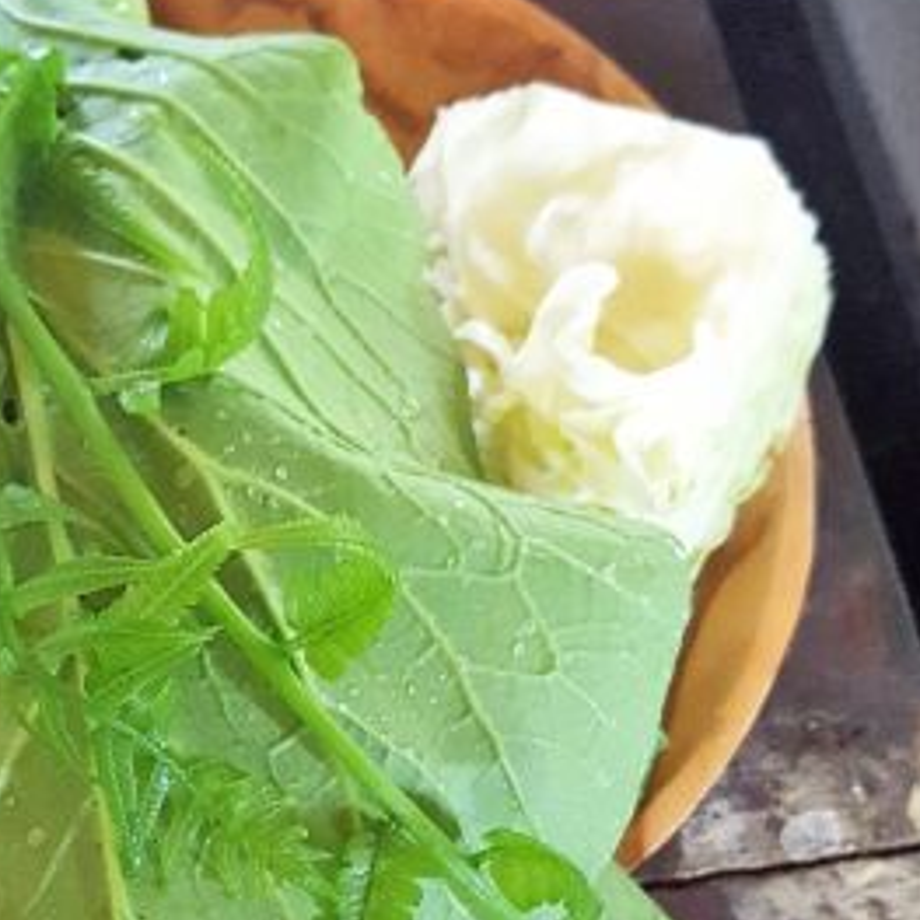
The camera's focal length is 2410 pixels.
nearer the camera? the green stem at 99,432 or the wooden plate at 411,75
green stem
What distance is the point at 222,704 from the camera at in centimeters? Just the number.
42.6
How far is the white cabbage piece at 620,302 from me, looking through this camera in centimeters? Just the number.
54.0
I'm trying to figure out if the point at 858,278 or the point at 543,781 is closer to the camera. Which?
point at 543,781
What depth does the camera see the point at 190,404 at in centimeters? Just the number.
45.1
What distance separates the white cabbage piece at 620,302 from the green stem at 99,432 in centimeters? Just the number.
16.3
